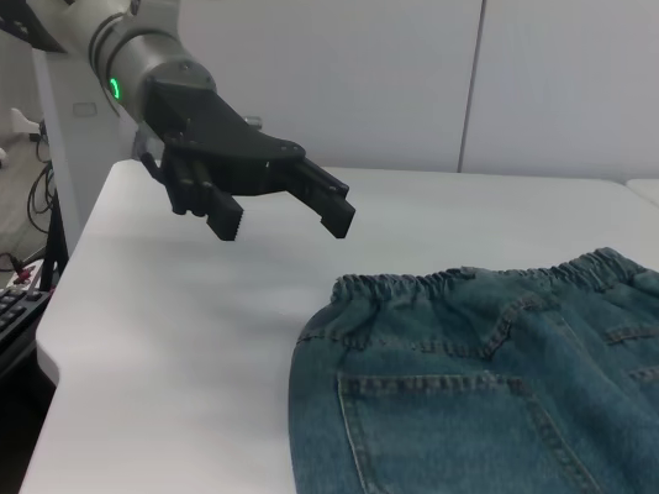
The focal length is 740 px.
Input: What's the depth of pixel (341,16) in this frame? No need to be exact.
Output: 80 cm.
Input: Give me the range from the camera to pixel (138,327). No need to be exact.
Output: 50 cm.
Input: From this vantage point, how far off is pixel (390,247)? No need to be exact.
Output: 66 cm.
